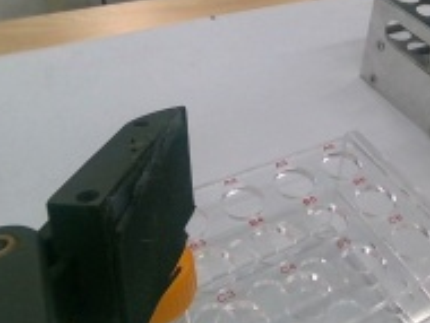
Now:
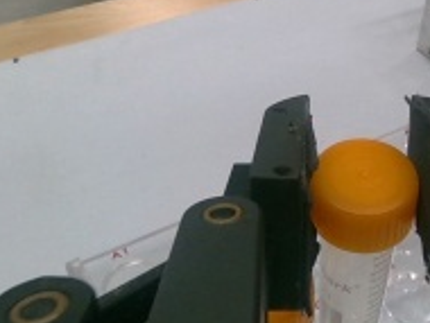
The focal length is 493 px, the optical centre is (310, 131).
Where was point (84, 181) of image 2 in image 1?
[24, 184]
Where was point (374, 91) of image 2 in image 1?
[315, 112]
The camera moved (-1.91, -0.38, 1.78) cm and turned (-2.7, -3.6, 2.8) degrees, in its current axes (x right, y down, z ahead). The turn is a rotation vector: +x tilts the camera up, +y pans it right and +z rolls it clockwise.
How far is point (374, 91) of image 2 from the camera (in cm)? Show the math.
In image 1: (315, 112)
Lens distortion: small
Without the rotation = (315, 112) rotated by (2.7, 3.6, -2.8) degrees = (345, 88)
Parallax in x = 345 - 374 = -29 px
Pixels from centre = 345 - 310 = 35 px
Depth = (focal length · move right - pixels from centre · move ahead) / parallax = (493 · (-1.91) - 35 · 1.78) / (-29) = (-941.63 - 62.3) / (-29) = -1003.93 / (-29) = 34.6 cm
